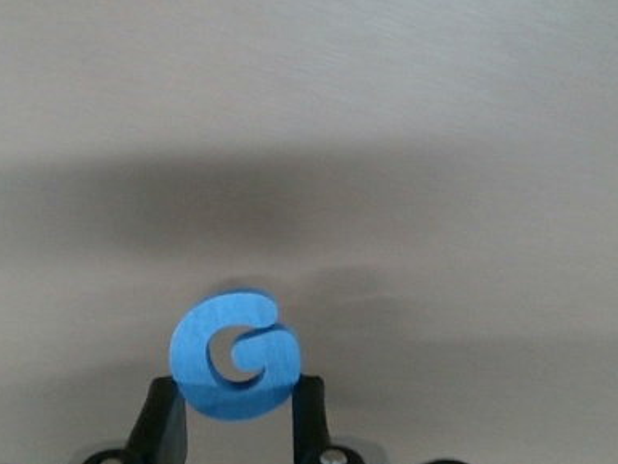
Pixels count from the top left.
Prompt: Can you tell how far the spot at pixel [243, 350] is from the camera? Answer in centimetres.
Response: It's about 15.3 cm away.

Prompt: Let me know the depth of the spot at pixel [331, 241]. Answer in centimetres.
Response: 17.5 cm.

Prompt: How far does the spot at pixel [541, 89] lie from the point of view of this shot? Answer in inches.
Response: 6.5 in or so.

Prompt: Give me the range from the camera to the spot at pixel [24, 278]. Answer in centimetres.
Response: Roughly 17.7 cm.

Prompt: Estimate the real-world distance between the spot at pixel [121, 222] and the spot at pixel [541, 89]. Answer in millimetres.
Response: Roughly 121 mm.

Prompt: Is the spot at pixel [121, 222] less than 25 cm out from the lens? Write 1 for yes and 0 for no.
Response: 1

